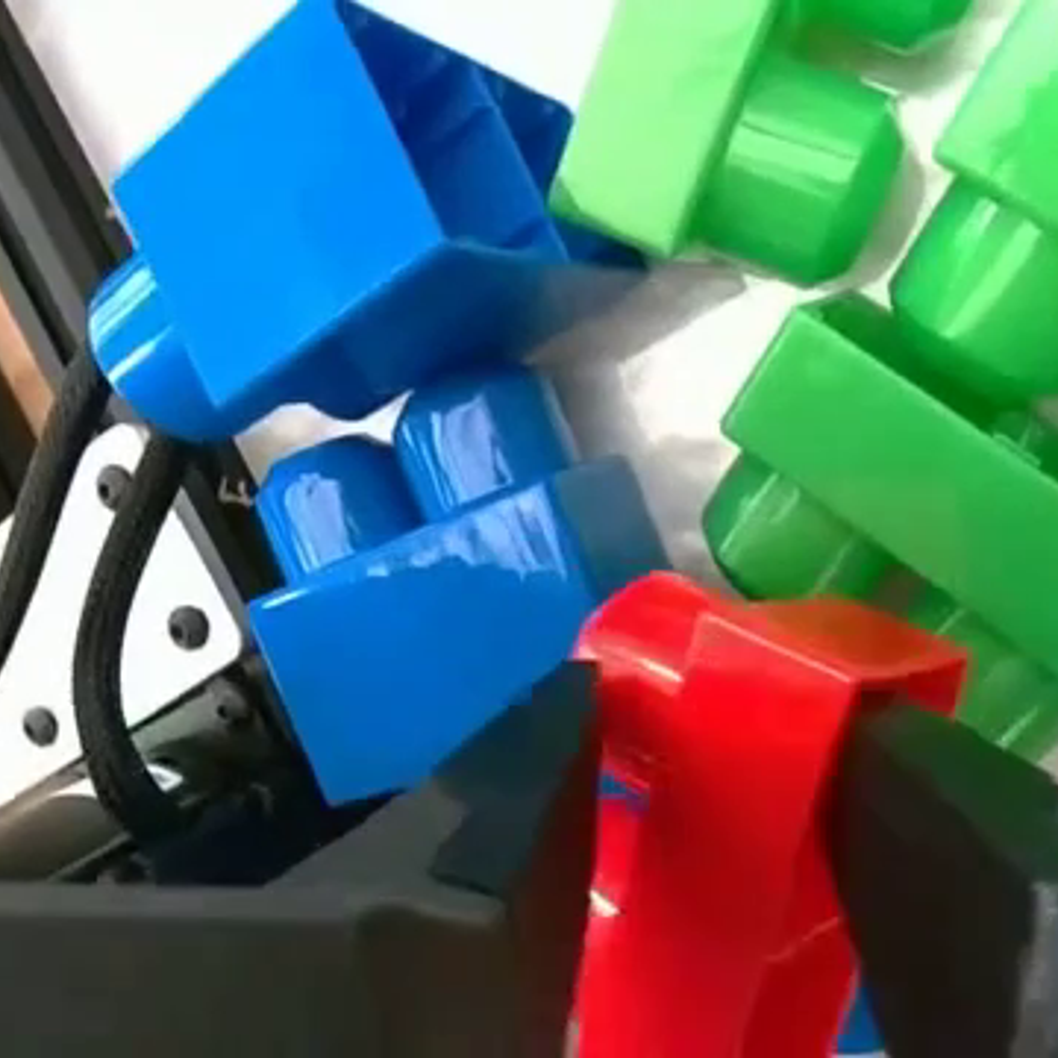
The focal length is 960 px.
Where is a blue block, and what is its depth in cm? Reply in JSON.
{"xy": [456, 542], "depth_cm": 13.3}
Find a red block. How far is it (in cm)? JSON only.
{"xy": [739, 680], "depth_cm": 8.8}
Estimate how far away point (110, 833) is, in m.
0.165
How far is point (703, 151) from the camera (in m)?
0.108
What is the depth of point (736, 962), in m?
0.091
